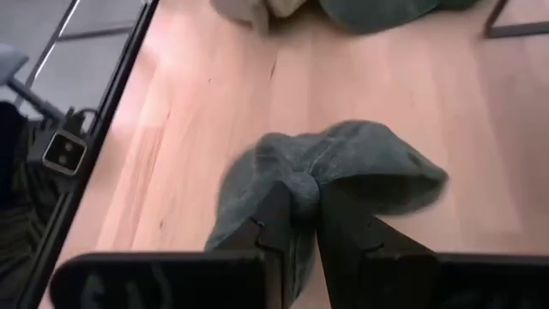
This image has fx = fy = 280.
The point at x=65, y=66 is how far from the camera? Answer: Roughly 184.0 cm from the viewpoint.
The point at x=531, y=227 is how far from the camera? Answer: Roughly 23.2 cm from the viewpoint.
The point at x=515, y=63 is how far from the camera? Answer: Roughly 29.9 cm from the viewpoint.
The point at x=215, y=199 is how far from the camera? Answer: Roughly 30.3 cm from the viewpoint.
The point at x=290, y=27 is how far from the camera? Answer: Roughly 39.6 cm from the viewpoint.
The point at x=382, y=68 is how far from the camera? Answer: Roughly 33.3 cm from the viewpoint.
